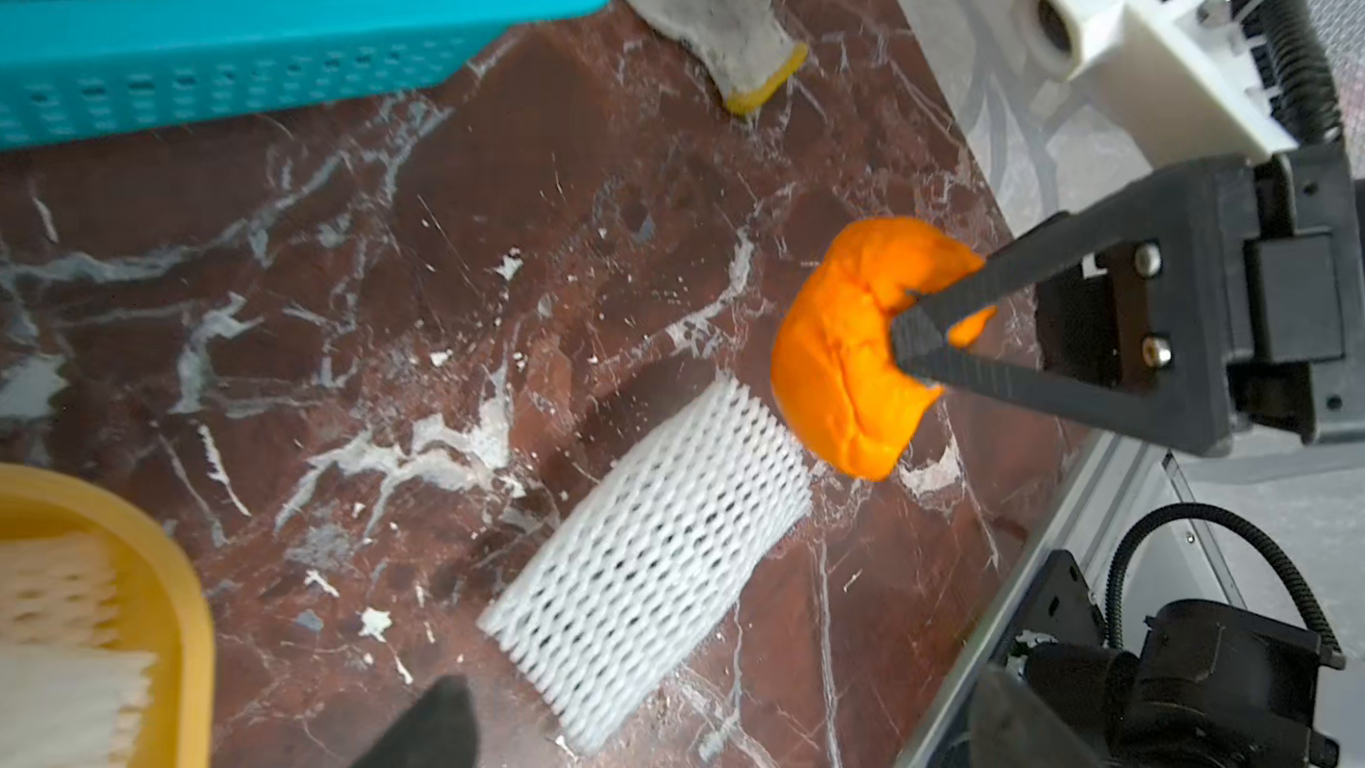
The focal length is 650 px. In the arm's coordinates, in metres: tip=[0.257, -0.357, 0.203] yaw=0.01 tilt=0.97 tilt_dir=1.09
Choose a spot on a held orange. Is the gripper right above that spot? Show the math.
Held orange: at (841, 356)
Spot straight below the gripper: (434, 635)
Error right in the image ~ 0.070 m
Error up in the image ~ 0.075 m
Image right, in the arm's axes = (cos(yaw), sin(yaw)) = (cos(0.01), sin(0.01)) = (1.000, 0.010)
Image up, in the arm's axes = (-sin(yaw), cos(yaw)) = (-0.010, 1.000)
Move = error right * image right + error up * image up = 0.070 * (1.000, 0.010) + 0.075 * (-0.010, 1.000) = (0.069, 0.076) m
New position = tip + move = (0.257, -0.357) + (0.069, 0.076) = (0.326, -0.281) m
Distance to move = sqrt(0.069**2 + 0.076**2) = 0.103 m
Lined up (within 0.02 m)? 0.103 >= 0.02, so no
